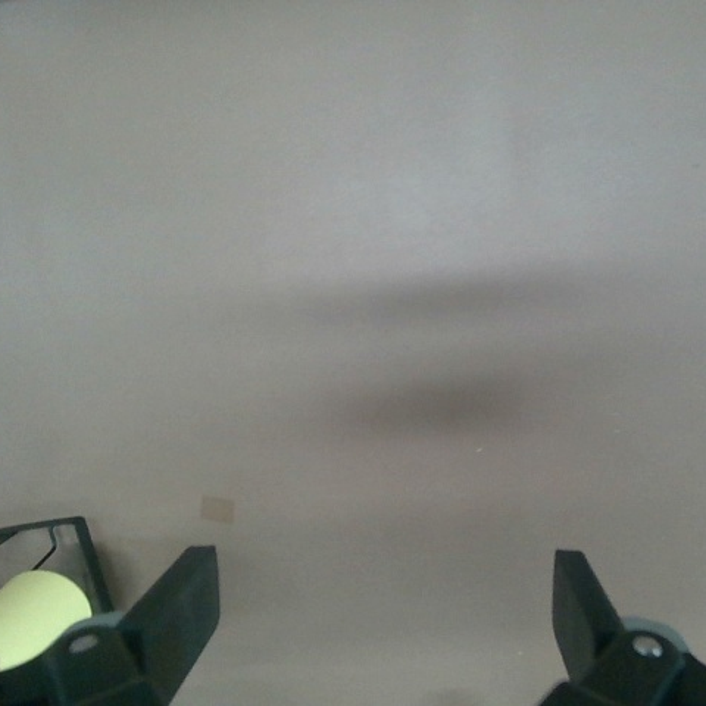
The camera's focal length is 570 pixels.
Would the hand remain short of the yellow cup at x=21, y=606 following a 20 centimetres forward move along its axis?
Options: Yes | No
Yes
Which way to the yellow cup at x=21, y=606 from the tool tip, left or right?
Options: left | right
left
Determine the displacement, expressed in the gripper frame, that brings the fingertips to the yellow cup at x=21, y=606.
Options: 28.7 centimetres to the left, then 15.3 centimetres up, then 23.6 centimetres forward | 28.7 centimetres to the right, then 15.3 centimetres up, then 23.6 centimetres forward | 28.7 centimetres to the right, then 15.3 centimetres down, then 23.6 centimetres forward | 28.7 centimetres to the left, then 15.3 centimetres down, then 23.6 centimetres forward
28.7 centimetres to the left, then 15.3 centimetres down, then 23.6 centimetres forward
